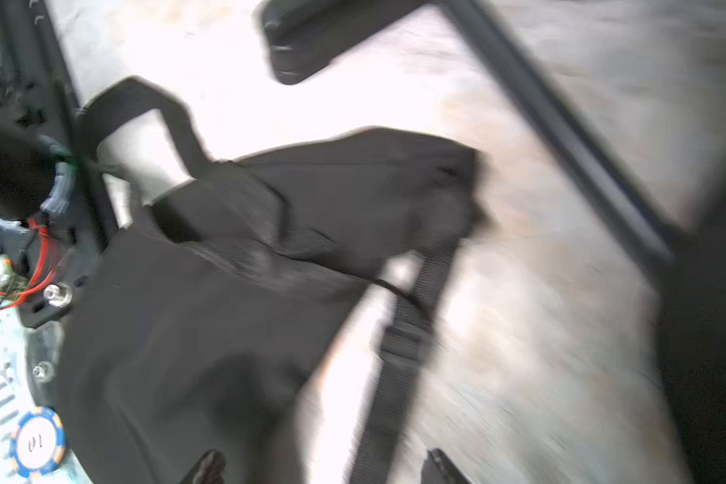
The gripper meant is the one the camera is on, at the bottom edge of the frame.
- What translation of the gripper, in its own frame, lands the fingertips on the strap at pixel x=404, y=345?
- right 48 millimetres, down 25 millimetres, forward 89 millimetres
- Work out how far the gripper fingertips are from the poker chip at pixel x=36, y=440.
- 210 millimetres
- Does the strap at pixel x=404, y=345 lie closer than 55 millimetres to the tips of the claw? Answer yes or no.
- no
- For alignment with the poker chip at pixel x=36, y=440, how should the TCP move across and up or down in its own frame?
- left 176 millimetres, down 86 millimetres
